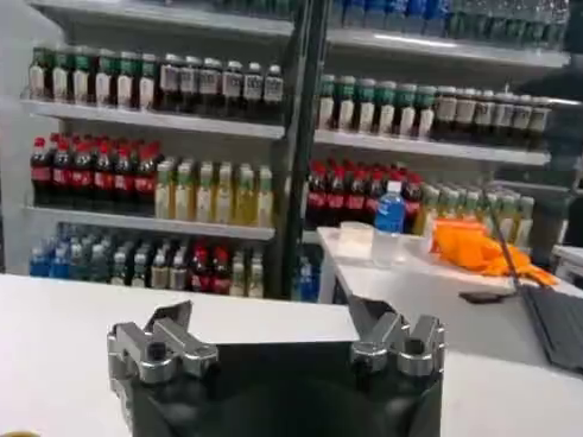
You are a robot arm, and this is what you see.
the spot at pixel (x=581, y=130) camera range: 1.42 metres
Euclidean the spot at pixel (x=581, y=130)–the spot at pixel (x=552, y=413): 1.27 metres
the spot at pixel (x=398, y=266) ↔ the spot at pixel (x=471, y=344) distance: 0.36 metres
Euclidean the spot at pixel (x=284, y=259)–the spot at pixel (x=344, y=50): 0.80 metres
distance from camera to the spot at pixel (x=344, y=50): 1.48 metres
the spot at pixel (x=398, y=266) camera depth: 0.99 metres
